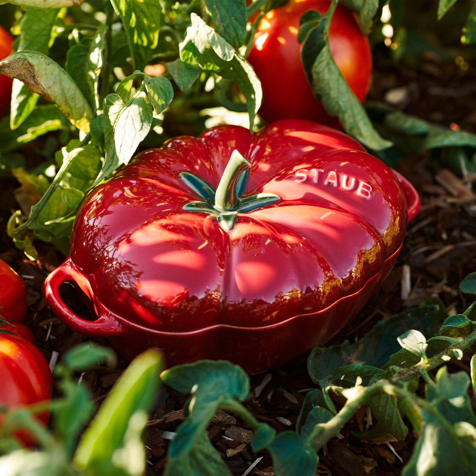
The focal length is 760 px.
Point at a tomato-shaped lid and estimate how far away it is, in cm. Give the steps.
Position in the image: (239, 226)
Opposite edges: (72, 255), (415, 195)
Span in pixels = sqrt((415 - 72)**2 + (255 - 195)**2) = 348 px
Actual span ~ 14.9 cm
Depth = focal length * actual span / span in pixels = 760 * 14.9 / 348 = 32.5 cm
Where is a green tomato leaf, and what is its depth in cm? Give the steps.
Position in the image: (374, 344)
Opposite edges: (309, 373), (438, 316)
Span in pixels = sqrt((438 - 309)**2 + (373 - 316)**2) = 141 px
Actual span ~ 6.9 cm
Depth = focal length * actual span / span in pixels = 760 * 6.9 / 141 = 37.2 cm
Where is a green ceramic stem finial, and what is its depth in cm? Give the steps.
Position in the image: (226, 194)
Opposite edges: (183, 205), (276, 195)
Span in pixels = sqrt((276 - 183)**2 + (205 - 195)**2) = 94 px
Actual span ~ 4.2 cm
Depth = focal length * actual span / span in pixels = 760 * 4.2 / 94 = 34.0 cm
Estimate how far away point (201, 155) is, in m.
0.360
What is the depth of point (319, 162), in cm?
34.7
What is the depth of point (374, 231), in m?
0.333
